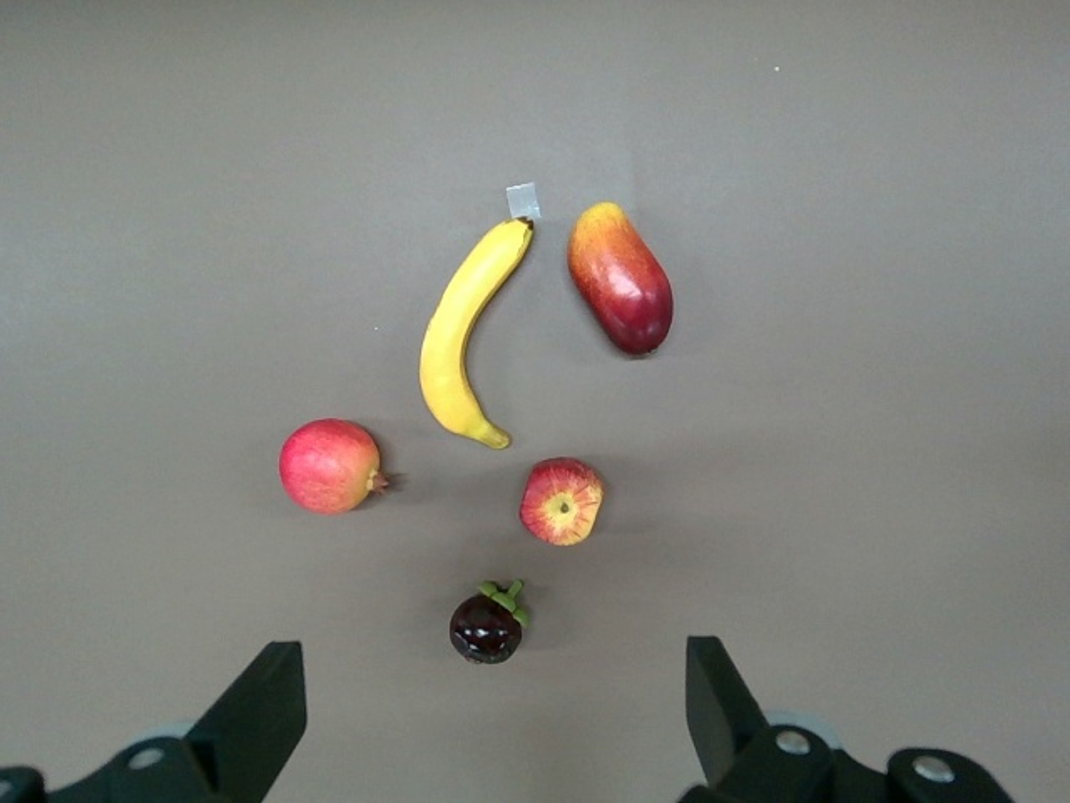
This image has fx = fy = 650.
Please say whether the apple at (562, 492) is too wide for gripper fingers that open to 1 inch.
Yes.
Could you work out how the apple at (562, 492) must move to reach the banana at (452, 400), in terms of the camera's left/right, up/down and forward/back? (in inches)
3.5 left, 2.8 up, 0.8 forward
